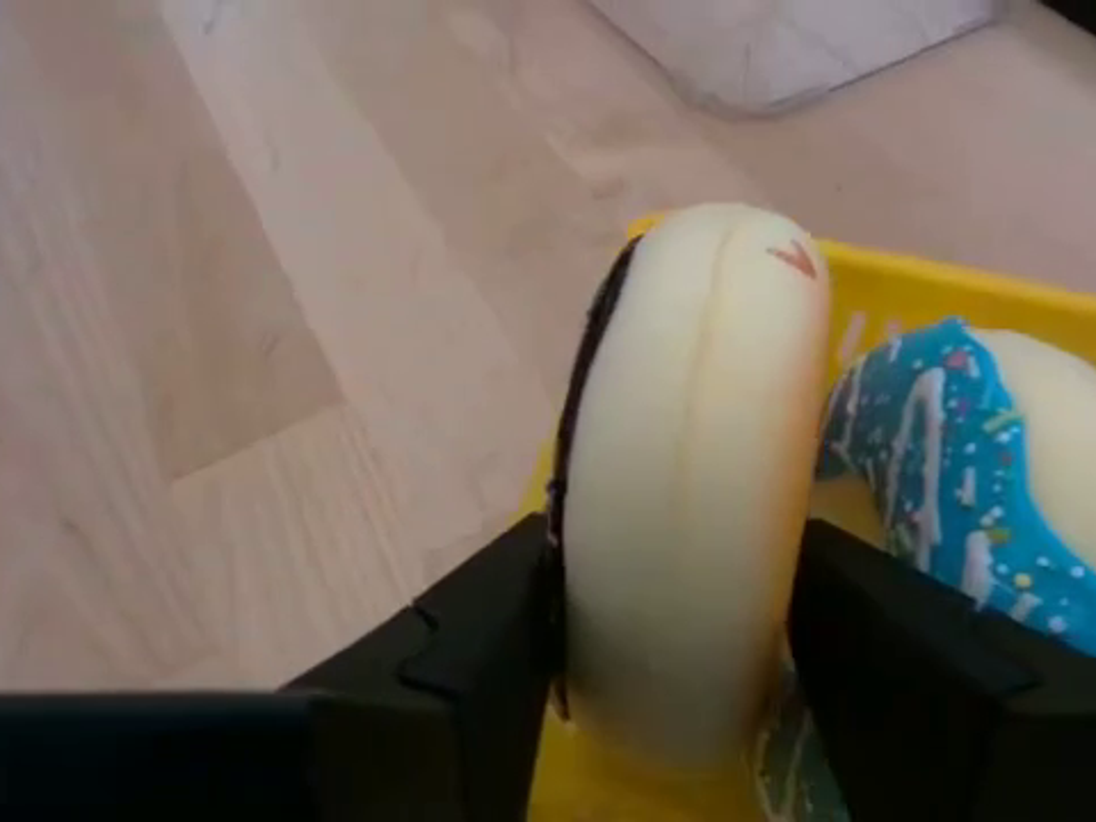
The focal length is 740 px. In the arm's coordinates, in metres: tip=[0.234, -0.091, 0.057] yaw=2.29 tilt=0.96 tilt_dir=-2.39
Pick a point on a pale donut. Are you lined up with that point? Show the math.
Pale donut: at (688, 466)
Where the gripper would land if lowered vertically: (667, 542)
Offset right in the image ≈ 0.001 m
Offset up in the image ≈ -0.008 m, ignoring height (the point only appears above the landing spot because of the viewpoint)
Image right, in the arm's axes = (cos(yaw), sin(yaw)) = (cos(2.29), sin(2.29)) = (-0.659, 0.752)
Image up, in the arm's axes = (-sin(yaw), cos(yaw)) = (-0.752, -0.659)
Move = offset right × image right + offset up × image up = 0.001 × (-0.659, 0.752) + (-0.008) × (-0.752, -0.659) = (0.005, 0.006) m
Goal = tip + move = (0.234, -0.091) + (0.005, 0.006) = (0.239, -0.085) m
Distance to move = √(0.005² + 0.006²) = 0.008 m
Lined up (within 0.02 m)? 0.008 < 0.02, so yes
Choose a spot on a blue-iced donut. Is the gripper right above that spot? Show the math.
Blue-iced donut: at (1003, 494)
Where the gripper would land if lowered vertically: (667, 542)
Offset right in the image ≈ 0.038 m
Offset up in the image ≈ -0.007 m, ignoring height (the point only appears above the landing spot because of the viewpoint)
Image right, in the arm's axes = (cos(yaw), sin(yaw)) = (cos(2.29), sin(2.29)) = (-0.659, 0.752)
Image up, in the arm's axes = (-sin(yaw), cos(yaw)) = (-0.752, -0.659)
Move = offset right × image right + offset up × image up = 0.038 × (-0.659, 0.752) + (-0.007) × (-0.752, -0.659) = (-0.020, 0.033) m
Goal = tip + move = (0.234, -0.091) + (-0.020, 0.033) = (0.214, -0.058) m
Distance to move = √((-0.020)² + 0.033²) = 0.039 m
Lined up (within 0.02 m)? 0.039 ≥ 0.02, so no
